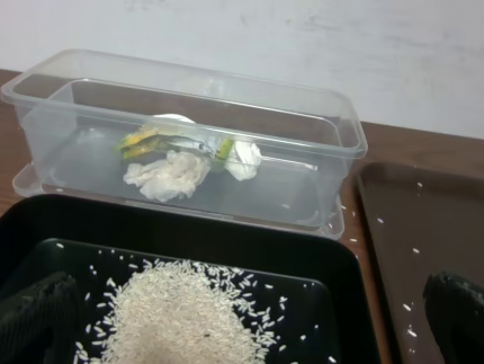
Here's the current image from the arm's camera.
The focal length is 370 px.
### Fingertips to the black tray at 292,260: how far?
A: 8.8 inches
B: 3.0 inches
C: 15.0 inches
D: 5.1 inches
A: 8.8 inches

